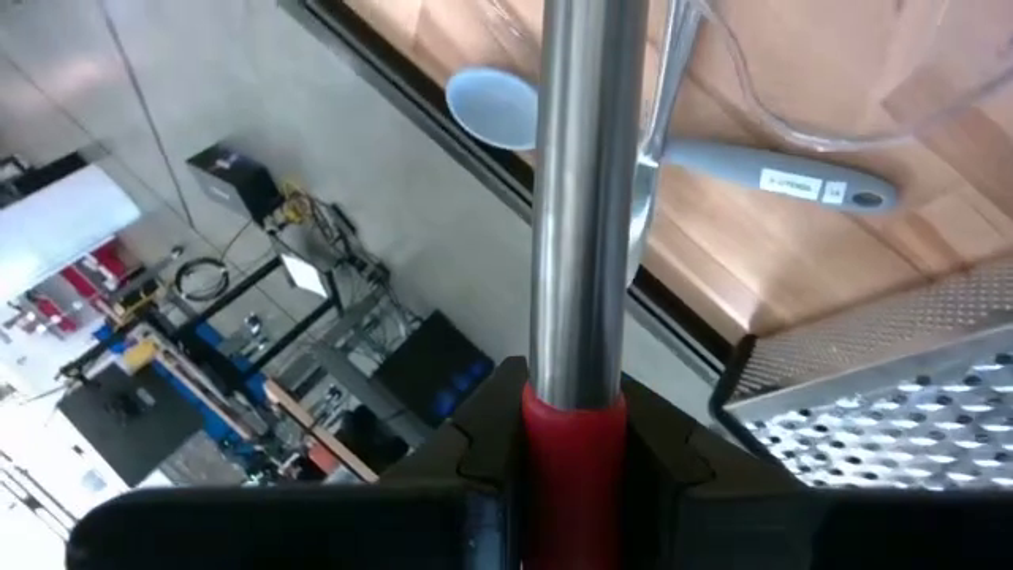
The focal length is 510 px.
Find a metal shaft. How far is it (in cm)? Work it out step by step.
Location: (584, 189)
Opposite edges: (535, 201), (629, 206)
Size in the image = sqrt((629 - 535)^2 + (206 - 201)^2) = 94 px
Actual size: about 1.3 cm
Depth = focal length * actual size / size in the image = 510 * 1.3 / 94 = 7.1 cm
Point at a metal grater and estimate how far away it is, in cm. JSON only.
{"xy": [887, 395], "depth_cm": 25.0}
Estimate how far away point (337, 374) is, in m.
2.669
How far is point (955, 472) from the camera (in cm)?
25.5
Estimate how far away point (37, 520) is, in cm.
389.9
